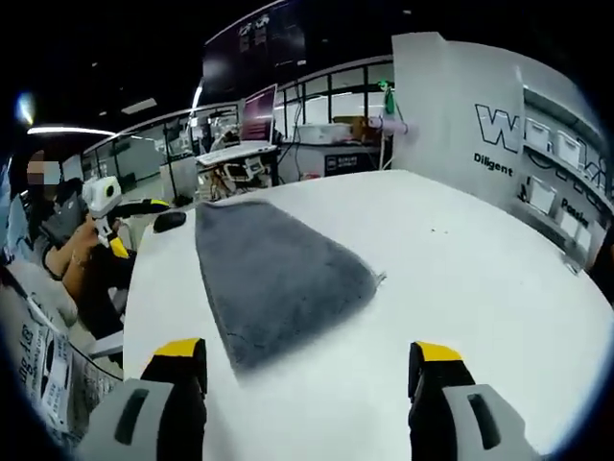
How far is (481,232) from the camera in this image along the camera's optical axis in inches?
14.67

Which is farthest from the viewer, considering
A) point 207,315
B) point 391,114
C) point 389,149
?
point 389,149

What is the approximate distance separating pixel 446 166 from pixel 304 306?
250.3cm

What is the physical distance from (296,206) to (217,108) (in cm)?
688.0

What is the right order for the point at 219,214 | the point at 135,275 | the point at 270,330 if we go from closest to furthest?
the point at 270,330, the point at 135,275, the point at 219,214

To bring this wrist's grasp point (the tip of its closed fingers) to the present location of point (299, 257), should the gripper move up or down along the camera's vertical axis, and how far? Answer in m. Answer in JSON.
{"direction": "up", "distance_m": 0.041}

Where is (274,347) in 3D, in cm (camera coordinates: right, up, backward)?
(-3.0, -8.9, -16.2)

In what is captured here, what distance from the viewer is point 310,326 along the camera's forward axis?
181 millimetres

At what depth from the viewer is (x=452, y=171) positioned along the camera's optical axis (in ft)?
5.85

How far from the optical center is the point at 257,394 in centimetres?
13.9

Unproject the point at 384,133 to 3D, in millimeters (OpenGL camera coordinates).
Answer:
(902, 1353, -2013)

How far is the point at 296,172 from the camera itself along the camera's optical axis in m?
2.48

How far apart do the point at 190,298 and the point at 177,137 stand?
10.812 ft

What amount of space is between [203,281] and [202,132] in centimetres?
654.1

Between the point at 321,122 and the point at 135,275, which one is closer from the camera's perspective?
the point at 135,275

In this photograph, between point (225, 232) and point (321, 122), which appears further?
point (321, 122)

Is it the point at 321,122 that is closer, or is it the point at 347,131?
the point at 347,131

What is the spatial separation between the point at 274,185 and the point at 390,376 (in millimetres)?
886

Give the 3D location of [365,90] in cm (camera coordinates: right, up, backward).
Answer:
(106.3, 293.4, -286.0)

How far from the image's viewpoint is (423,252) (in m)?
0.32

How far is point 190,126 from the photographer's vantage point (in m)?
4.77

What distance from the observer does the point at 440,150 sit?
5.893 ft

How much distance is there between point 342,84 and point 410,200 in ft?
13.71

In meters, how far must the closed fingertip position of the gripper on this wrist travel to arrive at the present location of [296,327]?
0.06

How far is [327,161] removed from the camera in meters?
2.06

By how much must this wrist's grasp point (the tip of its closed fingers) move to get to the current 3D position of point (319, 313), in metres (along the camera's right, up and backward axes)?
(0.000, -0.009, -0.059)

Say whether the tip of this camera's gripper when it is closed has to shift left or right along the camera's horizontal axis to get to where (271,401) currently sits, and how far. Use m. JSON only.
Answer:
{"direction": "left", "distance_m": 0.043}
